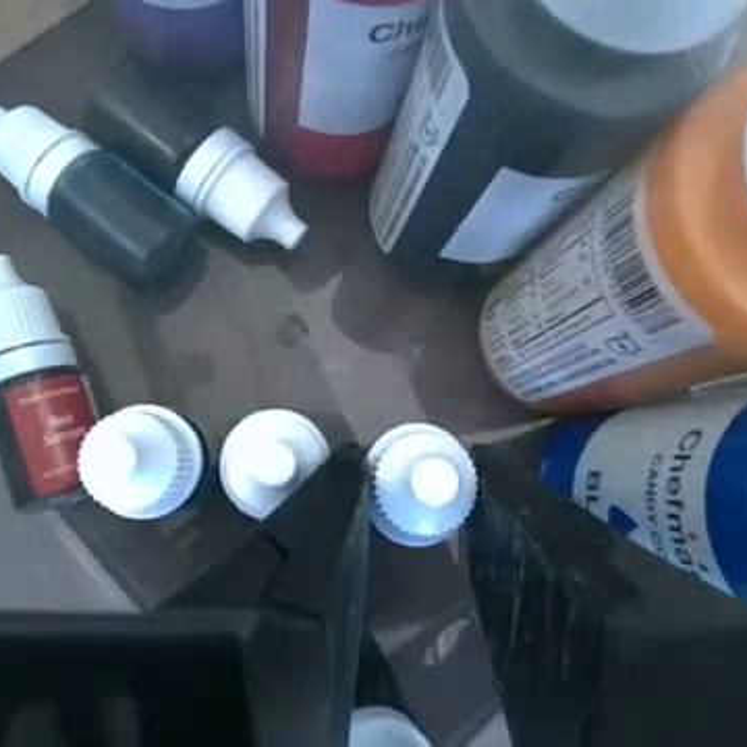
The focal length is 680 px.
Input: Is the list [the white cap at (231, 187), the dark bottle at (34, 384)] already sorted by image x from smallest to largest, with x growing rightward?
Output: no
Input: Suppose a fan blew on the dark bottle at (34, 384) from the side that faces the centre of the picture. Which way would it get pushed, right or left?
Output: left
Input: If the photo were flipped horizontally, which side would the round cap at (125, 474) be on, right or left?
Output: right
